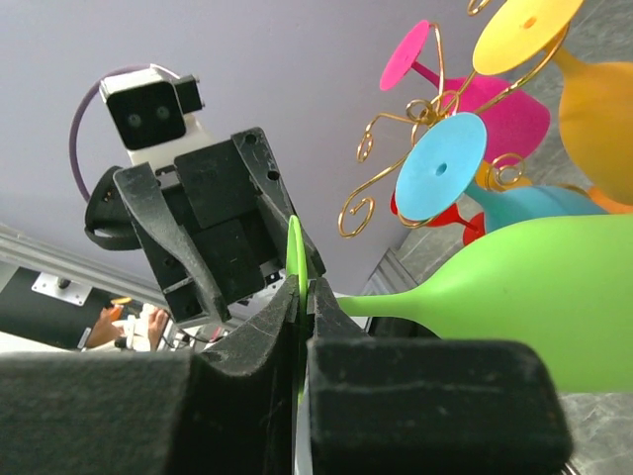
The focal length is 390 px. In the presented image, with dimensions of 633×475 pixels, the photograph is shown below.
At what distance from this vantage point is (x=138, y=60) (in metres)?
0.670

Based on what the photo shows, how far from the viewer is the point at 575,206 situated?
265 mm

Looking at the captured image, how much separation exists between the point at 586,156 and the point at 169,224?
0.282m

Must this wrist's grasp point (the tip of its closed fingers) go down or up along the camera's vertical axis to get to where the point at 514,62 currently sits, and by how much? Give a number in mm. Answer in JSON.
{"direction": "up", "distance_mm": 115}

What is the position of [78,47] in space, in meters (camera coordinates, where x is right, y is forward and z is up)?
(-0.413, 0.648, 0.314)

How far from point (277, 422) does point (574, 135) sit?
11.57 inches

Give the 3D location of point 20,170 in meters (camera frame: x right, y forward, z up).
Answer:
(-0.554, 0.701, 0.117)

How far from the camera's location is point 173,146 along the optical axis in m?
0.259

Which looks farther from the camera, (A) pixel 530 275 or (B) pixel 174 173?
(B) pixel 174 173

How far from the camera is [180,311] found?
22.4cm

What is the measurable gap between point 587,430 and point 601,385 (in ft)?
1.193

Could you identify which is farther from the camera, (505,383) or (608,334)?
(608,334)

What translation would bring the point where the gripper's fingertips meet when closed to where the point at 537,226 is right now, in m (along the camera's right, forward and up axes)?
(0.096, 0.018, 0.021)

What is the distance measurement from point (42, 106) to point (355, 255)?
2.191 feet

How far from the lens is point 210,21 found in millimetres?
666

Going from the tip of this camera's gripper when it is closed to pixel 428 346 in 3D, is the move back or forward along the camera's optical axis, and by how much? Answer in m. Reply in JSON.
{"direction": "back", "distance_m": 0.115}

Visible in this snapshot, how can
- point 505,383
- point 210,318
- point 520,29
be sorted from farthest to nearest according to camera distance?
point 520,29 > point 210,318 > point 505,383

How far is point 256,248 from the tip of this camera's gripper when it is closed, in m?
0.114

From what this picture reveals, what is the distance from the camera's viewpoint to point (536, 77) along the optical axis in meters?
0.719

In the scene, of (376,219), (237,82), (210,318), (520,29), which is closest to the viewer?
(210,318)

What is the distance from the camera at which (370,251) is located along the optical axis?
0.905 meters

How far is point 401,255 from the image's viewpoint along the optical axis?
87.2cm

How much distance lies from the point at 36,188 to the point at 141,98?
643 millimetres

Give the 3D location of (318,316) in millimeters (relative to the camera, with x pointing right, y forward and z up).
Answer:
(-1, 98, -20)

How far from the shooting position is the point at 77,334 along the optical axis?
2.996 ft

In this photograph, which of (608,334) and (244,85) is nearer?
(608,334)

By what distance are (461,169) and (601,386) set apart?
12.8 cm
